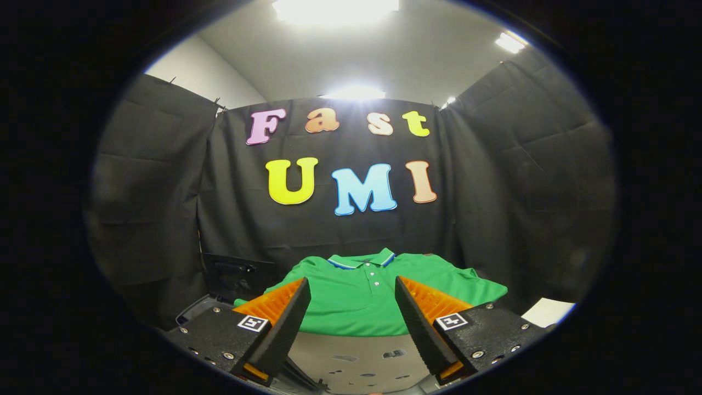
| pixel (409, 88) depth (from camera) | 71.9 in |
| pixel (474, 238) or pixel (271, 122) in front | Pixel (474, 238) |
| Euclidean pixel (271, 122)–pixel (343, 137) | 20.9 in |
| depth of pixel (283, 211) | 37.0 in |
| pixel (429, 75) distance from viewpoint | 59.5 in |
